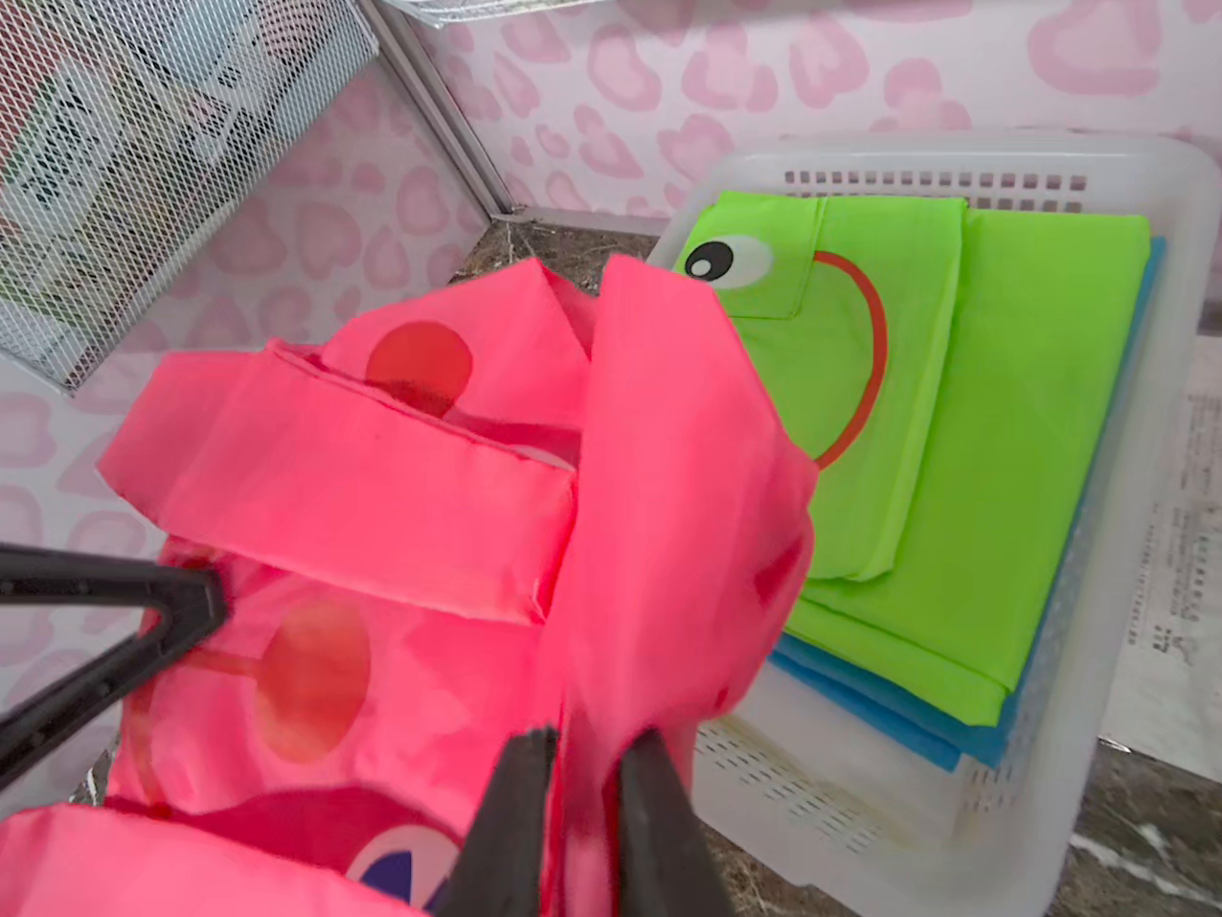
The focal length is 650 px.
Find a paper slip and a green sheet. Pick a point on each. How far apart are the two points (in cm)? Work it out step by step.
Paper slip: at (1178, 687), depth ≈ 27.6 cm
Green sheet: at (935, 624), depth ≈ 23.6 cm
Difference in the image plane ≈ 13.4 cm
Depth difference = 27.6 - 23.6 = 4.0 cm
Straight-line distance = √(difference in the image plane² + depth difference²) = √(13.4² + 4.0²) = 14.0 cm
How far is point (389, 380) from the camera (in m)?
0.188
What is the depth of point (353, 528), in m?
0.166
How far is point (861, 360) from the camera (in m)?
0.300
